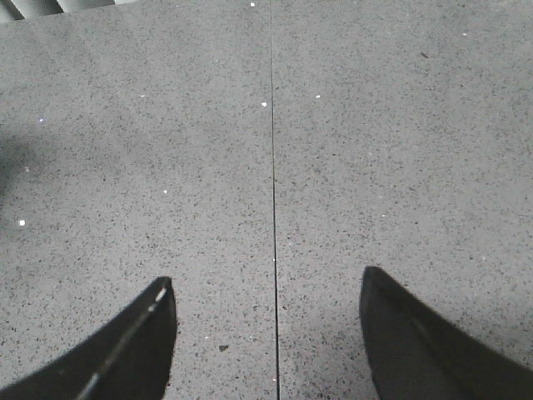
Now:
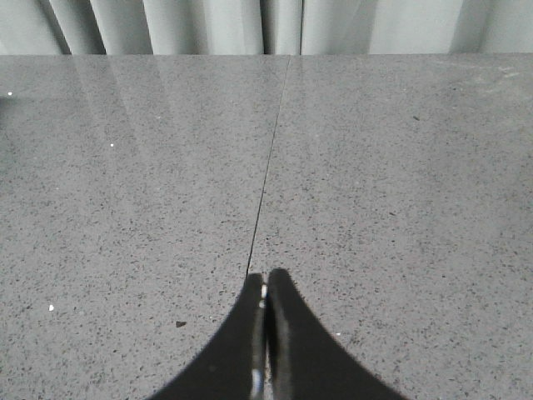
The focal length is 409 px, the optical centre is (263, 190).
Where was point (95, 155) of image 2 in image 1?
[88, 157]
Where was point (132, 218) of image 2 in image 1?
[148, 232]
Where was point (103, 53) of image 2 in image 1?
[60, 12]
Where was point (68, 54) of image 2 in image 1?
[21, 19]
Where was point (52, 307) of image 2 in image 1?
hidden
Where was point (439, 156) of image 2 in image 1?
[454, 105]
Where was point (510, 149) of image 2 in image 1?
[529, 85]
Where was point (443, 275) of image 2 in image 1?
[470, 257]
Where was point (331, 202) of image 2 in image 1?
[347, 182]
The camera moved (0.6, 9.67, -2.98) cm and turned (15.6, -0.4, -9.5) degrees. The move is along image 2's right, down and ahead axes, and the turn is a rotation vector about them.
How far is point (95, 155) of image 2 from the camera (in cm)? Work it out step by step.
Same point in image 1: (88, 157)
Lens distortion: small
Without the rotation = (88, 157) rotated by (-15.6, 0.4, 9.5) degrees = (89, 240)
Shift in y = 240 - 155 = 85 px
Pixels from centre = 240 - 190 = 50 px
Depth = (focal length * move down - pixels from centre * move ahead) / shift = (409 * 9.67 - 50 * (-2.98)) / 85 = (3955.03 - (-149)) / 85 = 4104.03 / 85 = 48.3 cm
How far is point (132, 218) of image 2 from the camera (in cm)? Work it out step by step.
Same point in image 1: (148, 232)
Lens distortion: small
Without the rotation = (148, 232) rotated by (-15.6, 0.4, 9.5) degrees = (129, 329)
Shift in y = 329 - 218 = 111 px
Pixels from centre = 329 - 190 = 139 px
Depth = (focal length * move down - pixels from centre * move ahead) / shift = (409 * 9.67 - 139 * (-2.98)) / 111 = (3955.03 - (-414.22)) / 111 = 4369.25 / 111 = 39.4 cm
